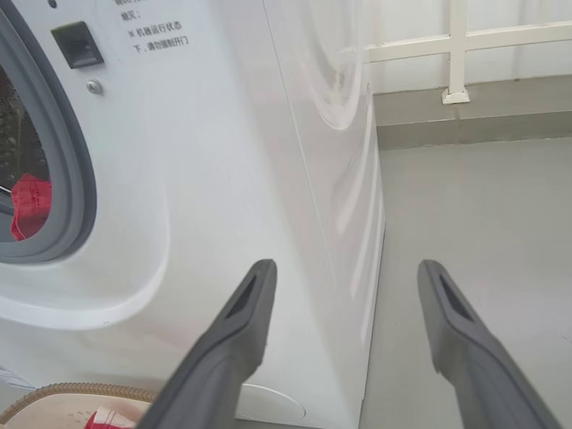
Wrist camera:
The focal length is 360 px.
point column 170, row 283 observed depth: 288mm.
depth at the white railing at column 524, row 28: 848mm.
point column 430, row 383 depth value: 439mm.
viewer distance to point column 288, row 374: 335mm.
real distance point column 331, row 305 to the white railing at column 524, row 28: 954mm.
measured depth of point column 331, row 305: 300mm.
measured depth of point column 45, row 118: 242mm.
